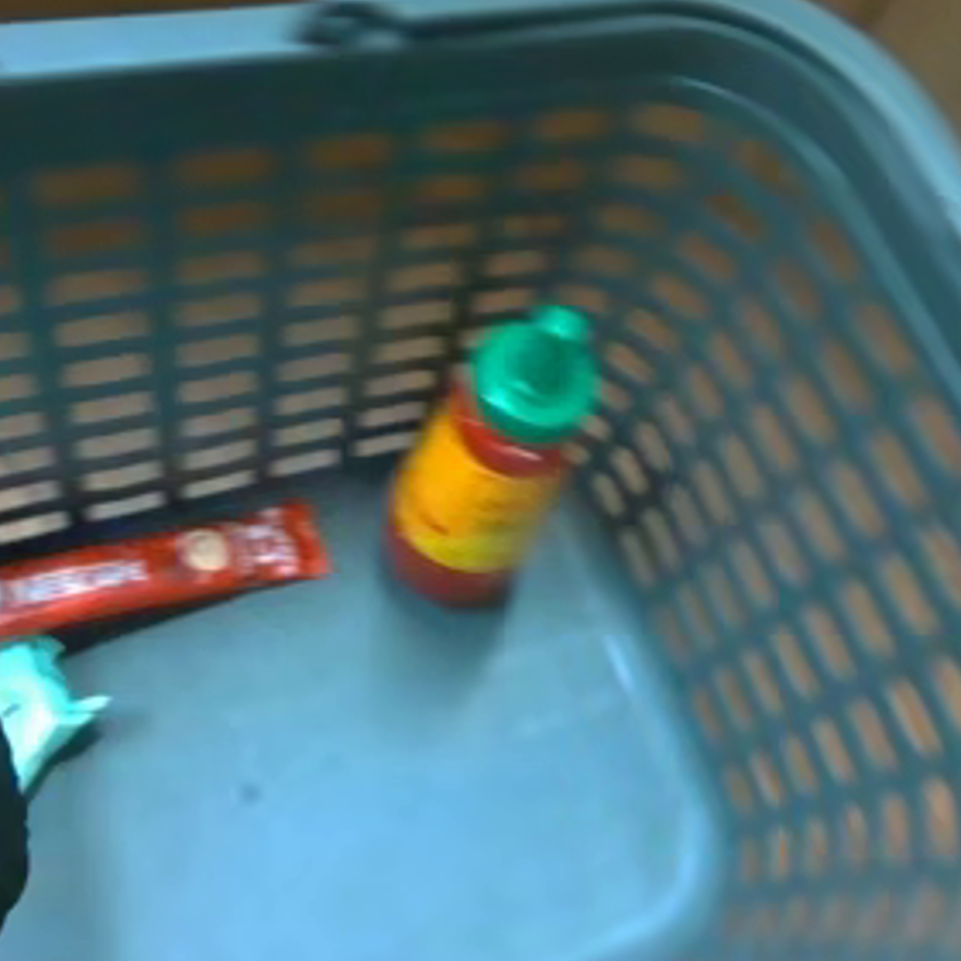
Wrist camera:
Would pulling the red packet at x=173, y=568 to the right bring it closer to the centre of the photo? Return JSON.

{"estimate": "yes"}

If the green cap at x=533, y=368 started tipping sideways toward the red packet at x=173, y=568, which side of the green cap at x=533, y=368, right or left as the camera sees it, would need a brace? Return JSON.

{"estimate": "left"}

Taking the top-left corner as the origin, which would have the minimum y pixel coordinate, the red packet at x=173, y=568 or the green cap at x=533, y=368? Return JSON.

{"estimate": "the green cap"}

